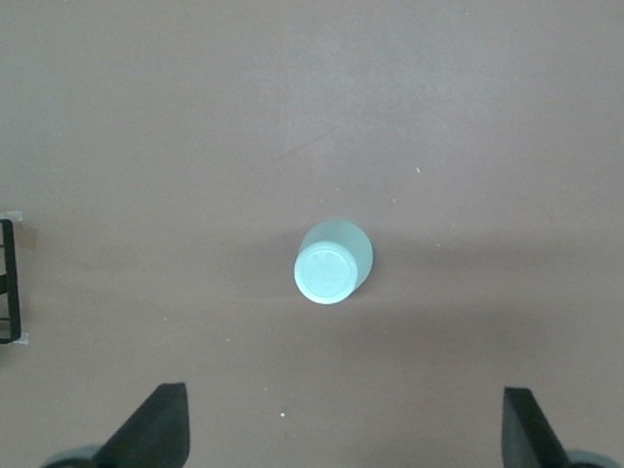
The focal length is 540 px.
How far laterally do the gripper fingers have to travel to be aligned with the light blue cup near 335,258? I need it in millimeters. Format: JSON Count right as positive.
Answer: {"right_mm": -31}
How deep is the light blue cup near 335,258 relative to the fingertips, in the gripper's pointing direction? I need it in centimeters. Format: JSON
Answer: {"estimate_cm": 30}
